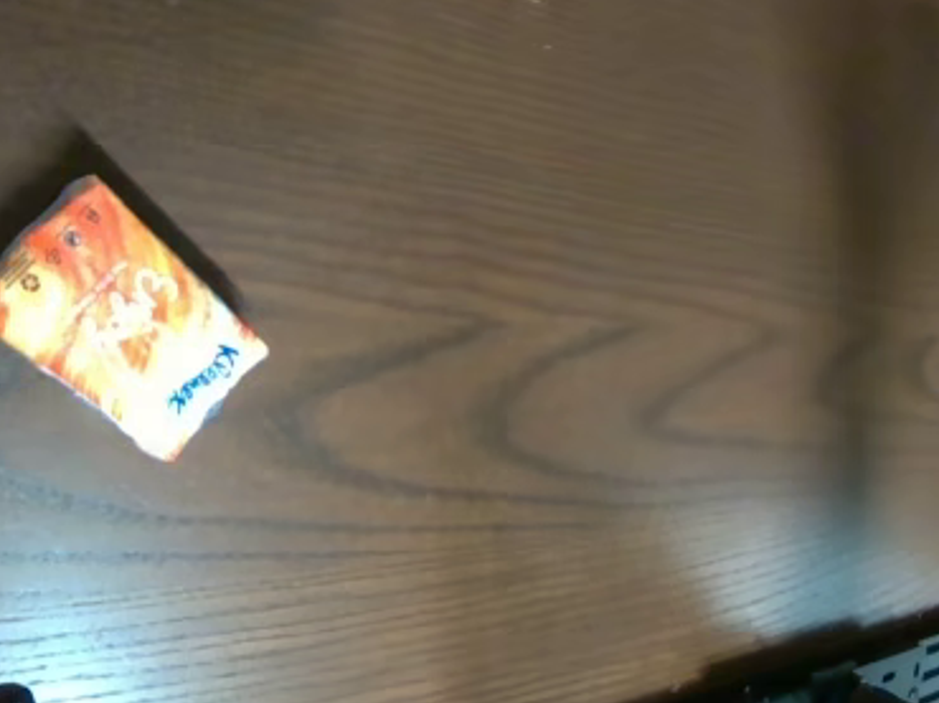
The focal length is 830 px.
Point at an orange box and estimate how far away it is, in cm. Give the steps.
Pixel: (90, 298)
Endpoints: (20, 234), (209, 412)
Span in the image = sqrt((209 - 20)^2 + (412 - 234)^2) = 260 px
Actual span ≈ 7.3 cm
Distance from the camera = focal length * actual span / span in the image = 830 * 7.3 / 260 = 23.3 cm
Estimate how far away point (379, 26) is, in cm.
29.5
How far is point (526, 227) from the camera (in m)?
0.347
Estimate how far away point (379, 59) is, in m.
0.298
